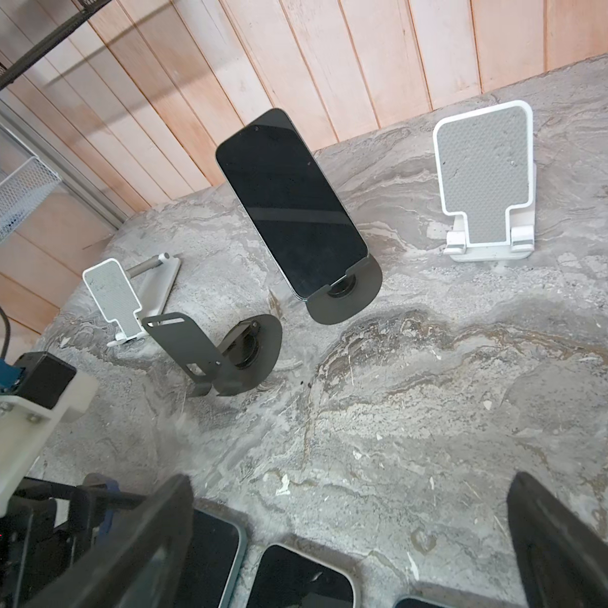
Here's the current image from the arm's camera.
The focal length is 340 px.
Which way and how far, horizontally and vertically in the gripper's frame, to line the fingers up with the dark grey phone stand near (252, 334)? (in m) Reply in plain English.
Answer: The alignment correction needed for the dark grey phone stand near (252, 334) in the end effector's frame is 0.094 metres left and 0.099 metres down.
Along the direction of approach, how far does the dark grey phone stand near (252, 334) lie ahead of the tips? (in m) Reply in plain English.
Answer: To be level with the dark grey phone stand near (252, 334), the gripper must still advance 0.232 metres.
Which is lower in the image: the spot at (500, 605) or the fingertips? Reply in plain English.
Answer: In the image, the spot at (500, 605) appears lower than the fingertips.
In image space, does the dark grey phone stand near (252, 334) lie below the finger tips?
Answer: No.
